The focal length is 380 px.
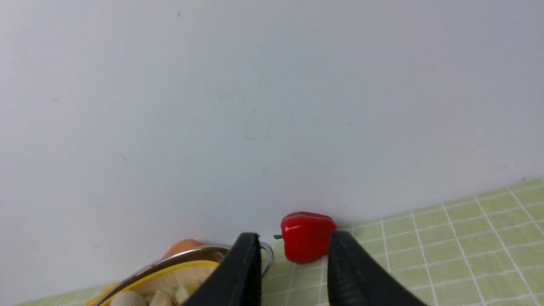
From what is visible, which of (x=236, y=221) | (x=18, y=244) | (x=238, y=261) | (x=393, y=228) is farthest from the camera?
(x=18, y=244)

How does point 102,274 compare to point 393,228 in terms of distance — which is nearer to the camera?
point 393,228

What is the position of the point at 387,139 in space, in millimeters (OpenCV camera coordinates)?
(160, -31, 574)

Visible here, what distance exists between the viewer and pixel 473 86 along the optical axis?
0.53 m

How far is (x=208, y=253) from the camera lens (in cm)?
59.9

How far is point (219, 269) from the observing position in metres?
0.09

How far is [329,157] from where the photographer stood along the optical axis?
1.967 ft

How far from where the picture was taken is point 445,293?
444 mm

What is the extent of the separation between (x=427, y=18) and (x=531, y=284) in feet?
1.10

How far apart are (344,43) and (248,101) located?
16.1 cm

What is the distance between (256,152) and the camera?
0.61 m

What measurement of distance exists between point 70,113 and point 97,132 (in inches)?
2.04

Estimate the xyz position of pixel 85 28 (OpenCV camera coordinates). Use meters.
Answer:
(-0.282, -0.192, 0.563)

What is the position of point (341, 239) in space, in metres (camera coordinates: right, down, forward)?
(0.017, 0.022, 0.106)

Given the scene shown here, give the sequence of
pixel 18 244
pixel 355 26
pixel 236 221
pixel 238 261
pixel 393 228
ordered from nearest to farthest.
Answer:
pixel 238 261
pixel 355 26
pixel 393 228
pixel 236 221
pixel 18 244

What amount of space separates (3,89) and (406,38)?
62.7 centimetres

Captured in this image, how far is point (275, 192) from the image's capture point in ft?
2.10

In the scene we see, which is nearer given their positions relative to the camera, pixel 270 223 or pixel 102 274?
pixel 270 223

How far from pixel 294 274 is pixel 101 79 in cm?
42.1

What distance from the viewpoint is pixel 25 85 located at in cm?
61.8

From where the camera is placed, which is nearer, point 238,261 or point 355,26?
point 238,261

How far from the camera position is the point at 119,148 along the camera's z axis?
646 mm

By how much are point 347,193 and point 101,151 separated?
418 mm
